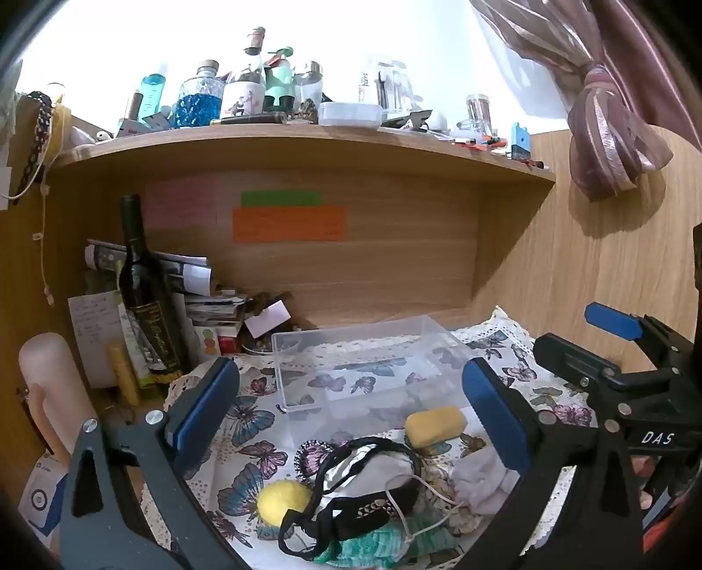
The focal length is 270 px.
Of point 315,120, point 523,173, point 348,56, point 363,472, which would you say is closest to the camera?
point 363,472

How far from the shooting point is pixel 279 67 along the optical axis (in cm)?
31.5

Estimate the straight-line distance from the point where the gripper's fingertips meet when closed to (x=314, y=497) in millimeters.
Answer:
145

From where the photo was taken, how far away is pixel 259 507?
0.15 metres

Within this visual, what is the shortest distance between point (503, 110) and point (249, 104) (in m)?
0.55

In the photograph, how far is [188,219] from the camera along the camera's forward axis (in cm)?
40.4

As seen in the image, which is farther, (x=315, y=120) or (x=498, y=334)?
(x=498, y=334)

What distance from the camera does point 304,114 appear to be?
0.27m

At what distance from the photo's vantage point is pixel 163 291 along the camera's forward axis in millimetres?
273

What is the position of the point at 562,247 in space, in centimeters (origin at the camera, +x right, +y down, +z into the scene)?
(36.0, -6.1, 35.1)

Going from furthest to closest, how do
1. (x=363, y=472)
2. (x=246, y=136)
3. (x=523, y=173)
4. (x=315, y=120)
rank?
(x=523, y=173), (x=315, y=120), (x=246, y=136), (x=363, y=472)

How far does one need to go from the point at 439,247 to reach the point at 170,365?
534 millimetres

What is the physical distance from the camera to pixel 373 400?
260 mm

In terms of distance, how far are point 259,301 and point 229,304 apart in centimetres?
5.7

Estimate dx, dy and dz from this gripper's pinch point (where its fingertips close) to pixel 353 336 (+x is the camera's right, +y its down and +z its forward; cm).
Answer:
(0.5, 4.7, 28.0)

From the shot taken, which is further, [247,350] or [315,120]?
[247,350]

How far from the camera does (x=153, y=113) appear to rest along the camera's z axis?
246 mm

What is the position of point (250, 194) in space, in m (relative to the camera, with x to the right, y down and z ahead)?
(-0.173, -0.153, 0.426)

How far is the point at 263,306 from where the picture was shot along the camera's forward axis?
1.352 feet

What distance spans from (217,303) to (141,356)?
144 millimetres

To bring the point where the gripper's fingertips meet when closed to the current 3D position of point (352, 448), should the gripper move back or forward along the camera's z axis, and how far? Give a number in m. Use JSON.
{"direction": "forward", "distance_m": 0.082}

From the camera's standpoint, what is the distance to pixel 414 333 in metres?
0.45

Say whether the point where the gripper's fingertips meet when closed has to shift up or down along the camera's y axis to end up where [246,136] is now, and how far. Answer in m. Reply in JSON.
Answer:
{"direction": "up", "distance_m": 0.176}

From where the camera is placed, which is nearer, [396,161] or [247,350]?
[396,161]

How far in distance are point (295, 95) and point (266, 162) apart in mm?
111

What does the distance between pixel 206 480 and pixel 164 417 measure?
21.4 cm

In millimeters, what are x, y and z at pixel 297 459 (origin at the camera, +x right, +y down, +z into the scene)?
(-56, 187, 238)
